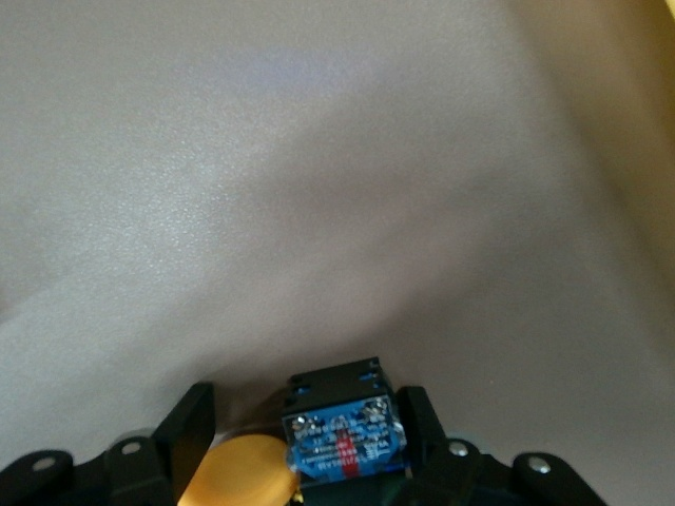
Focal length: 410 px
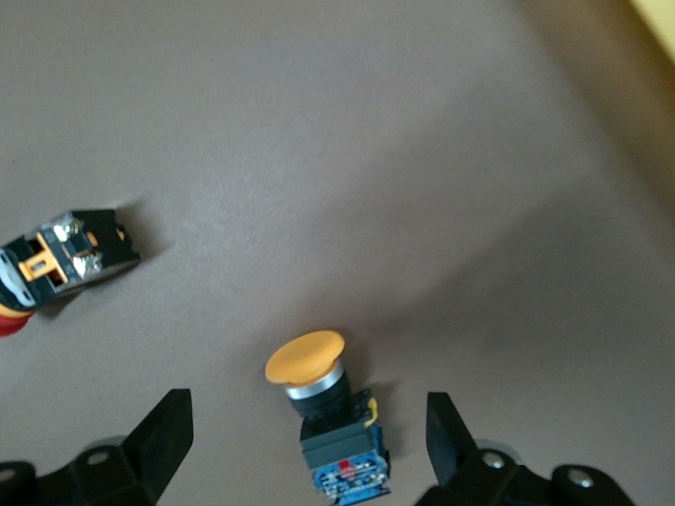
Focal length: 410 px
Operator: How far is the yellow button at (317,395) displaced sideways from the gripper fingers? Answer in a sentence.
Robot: The lateral shift required before the jaws line up with the yellow button at (317,395) is 1 millimeter right.
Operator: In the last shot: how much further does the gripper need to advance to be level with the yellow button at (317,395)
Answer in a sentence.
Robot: Depth-wise, along the approach, the yellow button at (317,395) lies in front of the fingers by 17 millimeters.
